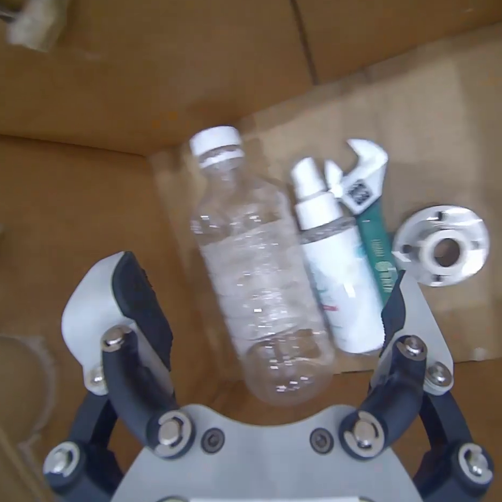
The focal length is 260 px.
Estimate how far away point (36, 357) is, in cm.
11.5
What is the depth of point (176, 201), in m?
0.221
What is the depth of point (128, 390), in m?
0.066
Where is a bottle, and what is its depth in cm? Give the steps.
Pixel: (243, 222)
Opposite edges: (209, 128), (305, 400)
Apparent span = √((305 - 209)² + (400 - 128)²) = 288 px
Real span ≈ 18.4 cm
Depth = focal length × real span / apparent span = 260 × 18.4 / 288 = 16.6 cm
